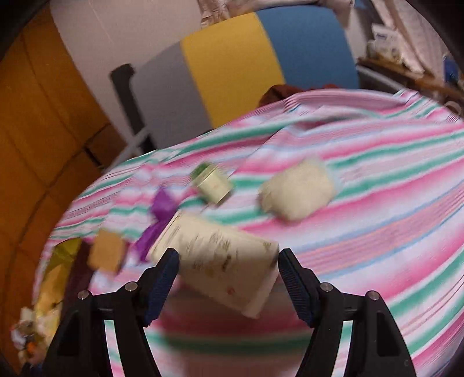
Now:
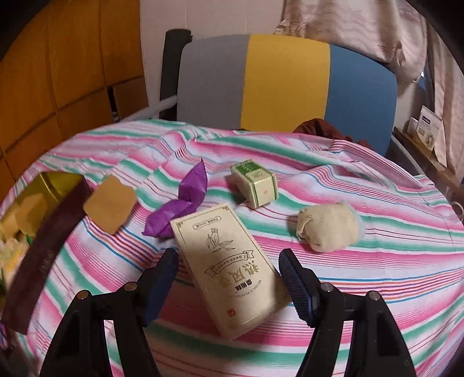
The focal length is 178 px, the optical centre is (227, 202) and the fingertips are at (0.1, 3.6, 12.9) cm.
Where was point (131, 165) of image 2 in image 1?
[117, 210]
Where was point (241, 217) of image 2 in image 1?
[212, 215]
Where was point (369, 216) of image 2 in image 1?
[350, 158]
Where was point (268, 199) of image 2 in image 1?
[223, 191]
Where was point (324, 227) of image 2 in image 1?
[285, 195]
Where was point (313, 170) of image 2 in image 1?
[270, 140]
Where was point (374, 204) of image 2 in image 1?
[354, 141]
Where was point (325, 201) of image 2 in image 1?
[292, 165]
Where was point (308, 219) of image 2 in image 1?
[265, 194]
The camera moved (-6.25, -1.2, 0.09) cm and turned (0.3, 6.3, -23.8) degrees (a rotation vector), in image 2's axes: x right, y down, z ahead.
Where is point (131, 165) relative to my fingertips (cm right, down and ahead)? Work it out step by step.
In image 1: (117, 210)
Lens distortion: too large to triangulate
Depth ≈ 26.3 cm
Right of the camera ≈ -16.1 cm
Down from the camera ≈ -6.2 cm
From the fingertips = (right, down, depth) - fingertips = (-16.1, -6.2, 26.3) - (0.1, 3.6, 12.9) = (-16.2, -9.8, 13.4) cm
Is that point where the fingertips would close? no
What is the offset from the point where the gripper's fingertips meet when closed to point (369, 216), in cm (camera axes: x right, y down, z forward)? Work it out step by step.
In image 1: (350, 158)
Lens distortion: too large to triangulate
Depth ≈ 20.4 cm
Right of the camera ≈ 21.1 cm
Down from the camera ≈ 2.0 cm
From the fingertips = (right, down, depth) - fingertips = (21.1, 2.0, 20.4) - (0.1, 3.6, 12.9) = (21.0, -1.6, 7.5) cm
Is that point where the fingertips would close? no
